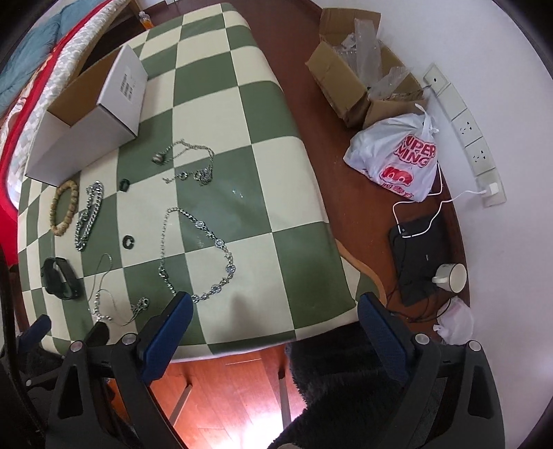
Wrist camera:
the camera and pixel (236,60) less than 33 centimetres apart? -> Yes.
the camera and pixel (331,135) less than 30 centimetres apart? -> No.
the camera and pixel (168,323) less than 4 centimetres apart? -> No.
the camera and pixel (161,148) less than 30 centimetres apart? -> Yes.
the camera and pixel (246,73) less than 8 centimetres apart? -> No.
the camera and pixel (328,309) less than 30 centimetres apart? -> Yes.
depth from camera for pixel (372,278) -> Looks like 26.4 centimetres.
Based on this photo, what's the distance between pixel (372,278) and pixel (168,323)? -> Roughly 25.8 centimetres.
